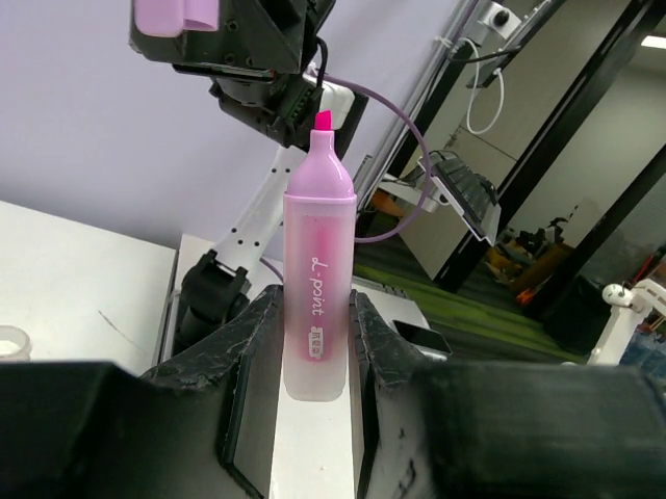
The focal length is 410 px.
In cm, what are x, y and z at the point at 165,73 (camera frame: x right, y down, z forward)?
(-27.3, -29.5, 66.3)

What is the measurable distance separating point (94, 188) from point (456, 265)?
328.5 centimetres

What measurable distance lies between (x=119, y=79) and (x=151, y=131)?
91mm

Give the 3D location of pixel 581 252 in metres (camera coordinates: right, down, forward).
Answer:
(2.410, -0.011, 3.936)

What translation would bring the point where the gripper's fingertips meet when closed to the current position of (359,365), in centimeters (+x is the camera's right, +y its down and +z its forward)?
(1.1, 0.5, -7.0)

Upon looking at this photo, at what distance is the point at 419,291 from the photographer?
3.41 meters

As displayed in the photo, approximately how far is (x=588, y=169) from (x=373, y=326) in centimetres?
444.9

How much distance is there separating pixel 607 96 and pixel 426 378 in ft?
14.94

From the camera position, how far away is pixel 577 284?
3956 mm

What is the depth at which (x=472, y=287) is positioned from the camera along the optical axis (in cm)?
410.8

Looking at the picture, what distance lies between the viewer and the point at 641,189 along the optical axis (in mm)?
3537

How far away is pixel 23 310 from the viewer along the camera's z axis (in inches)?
20.53

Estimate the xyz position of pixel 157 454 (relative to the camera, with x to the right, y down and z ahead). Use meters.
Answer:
(-0.021, 0.024, 0.049)

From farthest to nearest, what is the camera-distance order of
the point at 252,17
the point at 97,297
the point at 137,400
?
the point at 97,297 → the point at 252,17 → the point at 137,400

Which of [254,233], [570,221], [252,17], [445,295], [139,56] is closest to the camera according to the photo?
[252,17]

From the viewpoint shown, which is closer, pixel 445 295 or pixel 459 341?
pixel 459 341

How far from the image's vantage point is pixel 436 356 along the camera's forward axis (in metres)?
0.90

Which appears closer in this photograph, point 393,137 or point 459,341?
point 393,137

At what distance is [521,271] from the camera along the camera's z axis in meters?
4.48

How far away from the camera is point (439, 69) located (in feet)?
2.38

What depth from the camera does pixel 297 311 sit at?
0.14 meters

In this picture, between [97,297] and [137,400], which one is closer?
[137,400]

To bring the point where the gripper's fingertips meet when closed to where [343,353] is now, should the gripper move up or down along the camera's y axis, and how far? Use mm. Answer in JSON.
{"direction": "down", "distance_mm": 20}

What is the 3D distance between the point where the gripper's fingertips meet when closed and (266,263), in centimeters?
72.7

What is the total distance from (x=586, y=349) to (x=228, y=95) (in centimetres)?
436.6

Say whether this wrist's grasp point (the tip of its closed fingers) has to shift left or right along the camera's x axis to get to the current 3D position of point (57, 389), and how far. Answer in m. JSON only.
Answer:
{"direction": "left", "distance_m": 0.016}

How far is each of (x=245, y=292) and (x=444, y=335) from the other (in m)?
2.64
